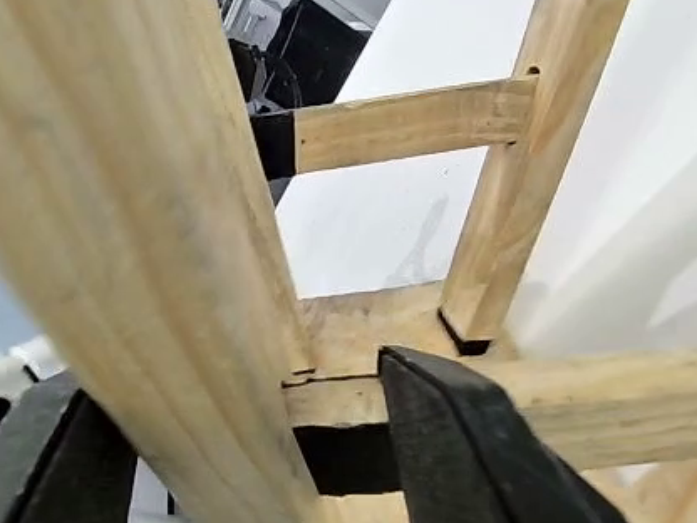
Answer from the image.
Compare the surface at (464, 134) with the surface at (116, 517): which one is closer to the camera? Answer in a sentence.
Depth-wise, of the surface at (464, 134) and the surface at (116, 517), the nearer is the surface at (116, 517).
how far away is the surface at (521, 344) from the surface at (116, 517)
No need to be exact. Answer in a sentence.
The distance separating the surface at (116, 517) and the surface at (521, 344) is roughly 265 millimeters.
Which one's further back, the surface at (521, 344) or the surface at (163, 388)? Answer in a sentence.
Of the surface at (521, 344) and the surface at (163, 388), the more distant from the viewpoint is the surface at (521, 344).
Between the surface at (190, 294) and the surface at (464, 134), how far is it? No need to be exact. Answer in a sentence.
The surface at (464, 134) and the surface at (190, 294) are 168 millimeters apart.
how far away is the surface at (54, 460) from the surface at (163, 388)
No need to be exact. Answer in a sentence.
The straight-line distance between the surface at (163, 388) and the surface at (54, 460) is 16 millimeters.
